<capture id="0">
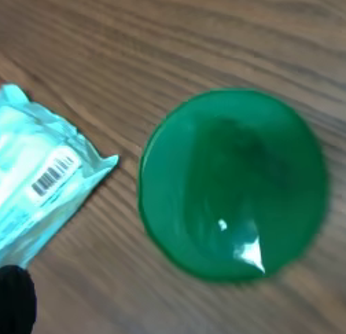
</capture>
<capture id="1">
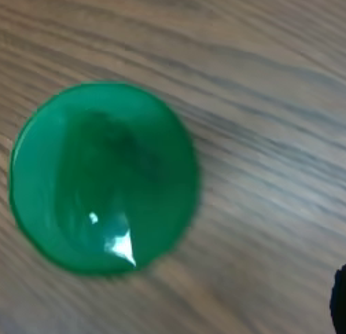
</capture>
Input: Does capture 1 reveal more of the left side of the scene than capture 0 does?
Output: no
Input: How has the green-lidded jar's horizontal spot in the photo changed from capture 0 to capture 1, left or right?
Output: left
